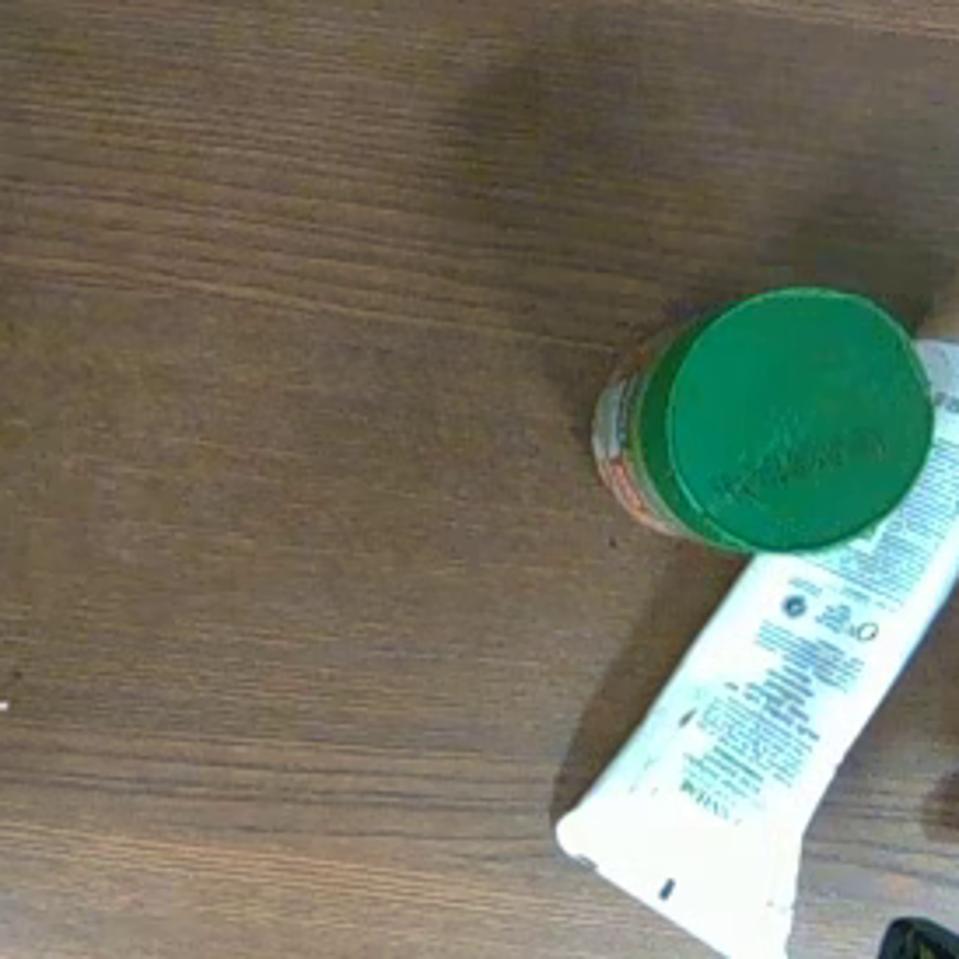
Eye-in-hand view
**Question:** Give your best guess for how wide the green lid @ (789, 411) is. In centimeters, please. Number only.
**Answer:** 6.9

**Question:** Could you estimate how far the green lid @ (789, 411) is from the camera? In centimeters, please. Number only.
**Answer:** 27.7

